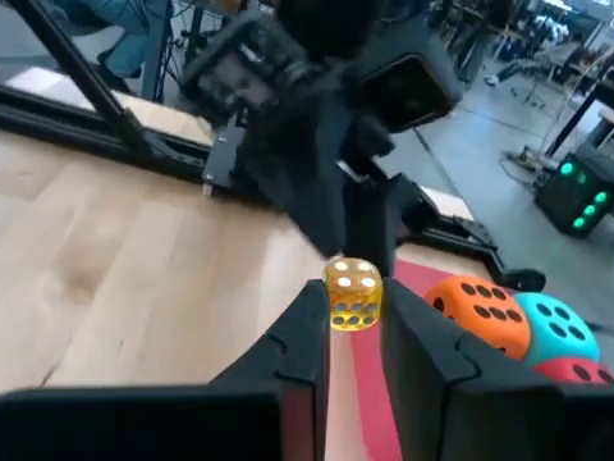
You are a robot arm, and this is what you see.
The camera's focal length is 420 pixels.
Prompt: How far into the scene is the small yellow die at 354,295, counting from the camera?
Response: 4.1 in

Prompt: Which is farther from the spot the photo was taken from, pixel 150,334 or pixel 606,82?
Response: pixel 606,82

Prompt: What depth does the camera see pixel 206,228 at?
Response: 18.5 in

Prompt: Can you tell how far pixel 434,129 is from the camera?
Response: 157.5 in

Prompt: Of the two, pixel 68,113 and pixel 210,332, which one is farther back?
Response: pixel 68,113

